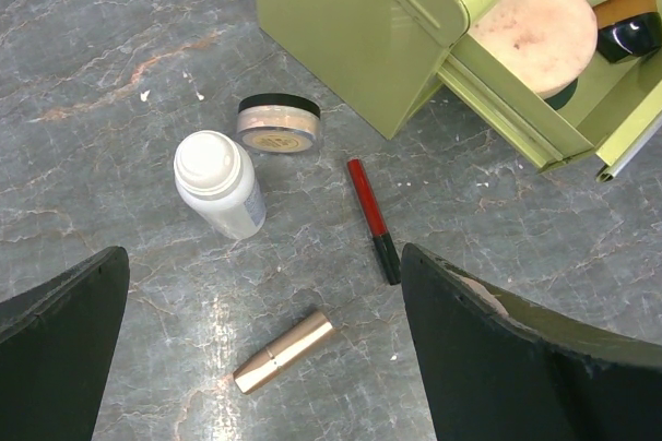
- If a ripple spread out evenly in all directions from the camera, which object would it pass first, the white bottle @ column 214, row 169 or the rose-gold tube?
[A] the rose-gold tube
[B] the white bottle
- B
- If the photo were a map with north at the top, would the rose-gold tube be south of the white bottle @ column 214, row 169?
[A] yes
[B] no
- A
